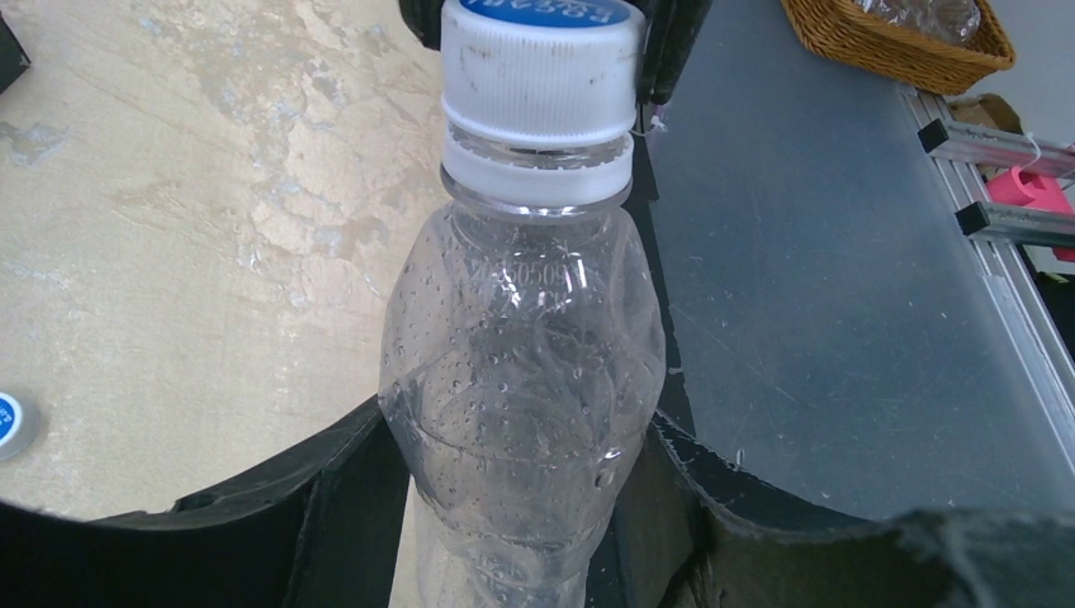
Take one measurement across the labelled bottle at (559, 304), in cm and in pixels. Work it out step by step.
Real size ≈ 5.0 cm
Endpoints: (389, 304), (657, 304)
Size in the image = 657 - 389 = 268 px
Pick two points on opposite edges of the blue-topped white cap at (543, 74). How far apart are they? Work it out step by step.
Real size ≈ 2.7 cm
Endpoints: (444, 74), (637, 74)
Size in the image = 637 - 444 = 193 px
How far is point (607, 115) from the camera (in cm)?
7.6
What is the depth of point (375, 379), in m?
0.32
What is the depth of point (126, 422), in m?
0.27
